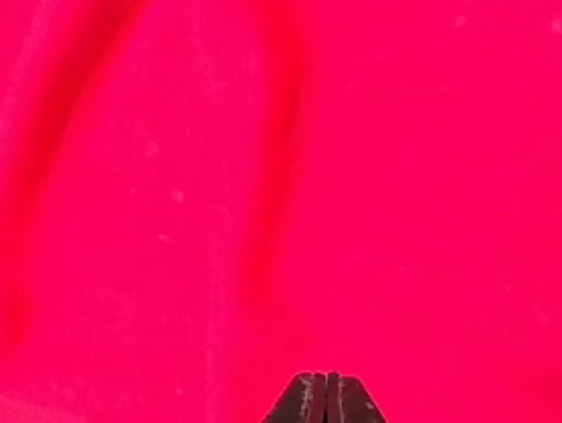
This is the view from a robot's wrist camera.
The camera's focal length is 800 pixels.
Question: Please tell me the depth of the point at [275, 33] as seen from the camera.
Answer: That's 248 millimetres.

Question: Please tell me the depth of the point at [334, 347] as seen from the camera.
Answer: That's 241 millimetres.

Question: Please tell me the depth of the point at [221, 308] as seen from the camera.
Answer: That's 259 millimetres.

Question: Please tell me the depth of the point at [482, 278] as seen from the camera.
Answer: That's 220 millimetres.

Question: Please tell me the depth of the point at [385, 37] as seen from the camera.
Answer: That's 233 millimetres.

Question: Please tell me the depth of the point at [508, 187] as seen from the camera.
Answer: That's 216 millimetres.

